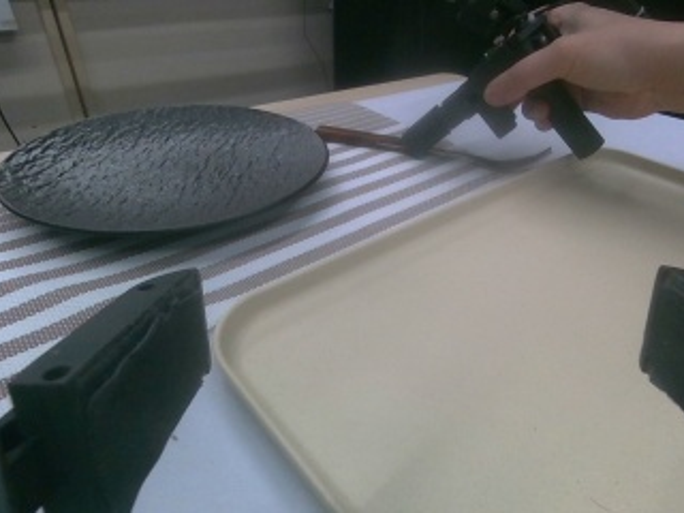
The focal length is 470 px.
[request] Which one's nearer, the surface at (236, 317) or the surface at (212, 285)?
[reply] That's the surface at (236, 317).
[request] camera to the surface at (548, 75) distance pls
(Unit: cm)
[reply] 31.2 cm from the camera.
[request] the depth at the surface at (234, 405) in cm?
[reply] About 18.7 cm from the camera.
[request] At what distance from the camera does the surface at (227, 118) appear in cm?
[reply] I'd estimate 40.2 cm.
